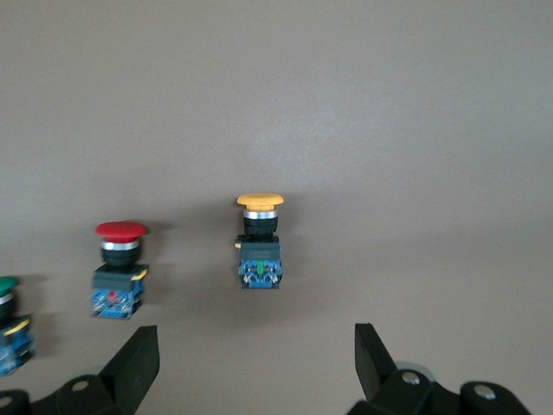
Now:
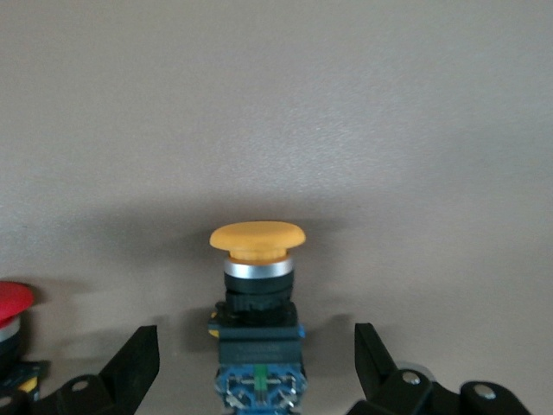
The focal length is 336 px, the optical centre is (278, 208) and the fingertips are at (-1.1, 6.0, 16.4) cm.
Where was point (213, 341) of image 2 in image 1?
[237, 252]
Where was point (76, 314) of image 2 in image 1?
[164, 240]
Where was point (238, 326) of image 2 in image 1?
[250, 242]
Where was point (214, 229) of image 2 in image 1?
[238, 195]
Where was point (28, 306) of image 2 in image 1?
[142, 233]
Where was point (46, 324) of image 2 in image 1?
[148, 244]
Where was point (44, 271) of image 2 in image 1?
[147, 217]
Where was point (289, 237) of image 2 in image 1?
[276, 199]
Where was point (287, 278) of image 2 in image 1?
[274, 220]
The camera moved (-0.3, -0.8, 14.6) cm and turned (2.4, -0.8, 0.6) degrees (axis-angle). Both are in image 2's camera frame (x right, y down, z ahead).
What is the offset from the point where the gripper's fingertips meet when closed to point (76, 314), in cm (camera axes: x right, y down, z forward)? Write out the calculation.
Match in image 1: (164, 240)
Lens distortion: small
Corrected for the turn = (164, 240) rotated by (-2.4, 0.8, -0.6) degrees = (169, 255)
Parallax in x = 169 − 76 = 93 px
Pixels from centre = 169 − 278 = -109 px
Depth = (focal length × move right − pixels from centre × move ahead) / parallax = (336 × (-0.3) − (-109) × 14.6) / 93 = (-100.8 − (-1591.4)) / 93 = 1490.6 / 93 = 16.0 cm
Right of the camera ≈ -9.8 cm
Down from the camera ≈ 5.1 cm
Offset = (right, down, depth) − fingertips = (-9.8, 5.1, 16.0) − (-1.1, 6.0, 16.4) = (-8.7, -0.9, -0.4) cm
Would closing now pinch that exact spot? no
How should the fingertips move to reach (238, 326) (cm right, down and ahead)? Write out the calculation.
Match in image 1: (250, 242)
Lens distortion: small
Corrected for the turn = (250, 242) rotated by (-2.4, 0.8, -0.6) degrees = (255, 257)
Parallax in y = 257 − 326 = -69 px
Pixels from centre = 257 − 208 = 49 px
Depth = (focal length × move down − pixels from centre × move ahead) / parallax = (336 × (-0.8) − 49 × 14.6) / (-69) = (-268.8 − 715.4) / (-69) = -984.2 / (-69) = 14.3 cm
Right of the camera = (x − centre x) × depth / focal length = (238 − 278) × 14.3 / 336 = -1.7 cm
Down from the camera = (y − centre y) × depth / focal length = (326 − 208) × 14.3 / 336 = 5.0 cm
Offset = (right, down, depth) − fingertips = (-1.7, 5.0, 14.3) − (-1.1, 6.0, 16.4) = (-0.6, -1.0, -2.1) cm
Would closing now pinch that exact spot? maybe
